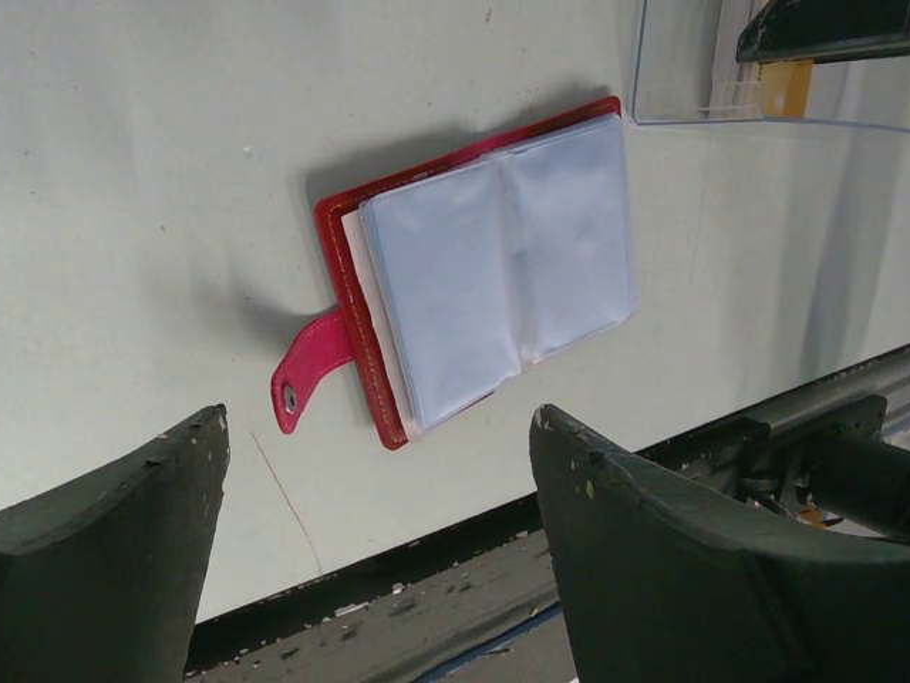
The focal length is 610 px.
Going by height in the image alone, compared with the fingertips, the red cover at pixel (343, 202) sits higher.
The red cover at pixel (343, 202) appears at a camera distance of 0.212 metres.
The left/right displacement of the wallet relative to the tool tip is 0.039 metres right.
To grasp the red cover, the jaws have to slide left.
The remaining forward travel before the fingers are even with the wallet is 0.103 metres.
